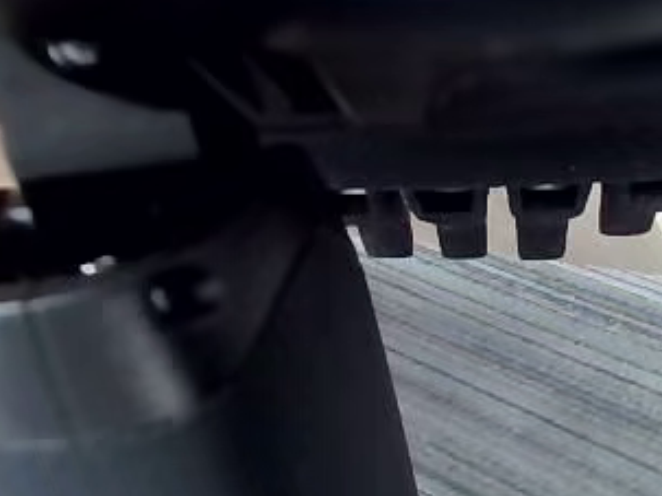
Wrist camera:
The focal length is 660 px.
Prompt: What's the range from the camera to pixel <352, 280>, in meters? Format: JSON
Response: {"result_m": 0.071}

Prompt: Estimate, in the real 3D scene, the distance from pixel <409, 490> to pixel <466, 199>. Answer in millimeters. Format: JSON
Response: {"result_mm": 51}

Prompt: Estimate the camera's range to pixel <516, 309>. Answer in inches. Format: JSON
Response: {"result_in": 24.0}

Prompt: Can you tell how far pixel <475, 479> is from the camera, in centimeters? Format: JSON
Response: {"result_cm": 58.8}

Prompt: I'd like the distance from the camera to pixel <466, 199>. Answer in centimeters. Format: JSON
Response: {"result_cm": 11.0}

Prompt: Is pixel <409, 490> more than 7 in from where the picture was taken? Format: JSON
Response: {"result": false}

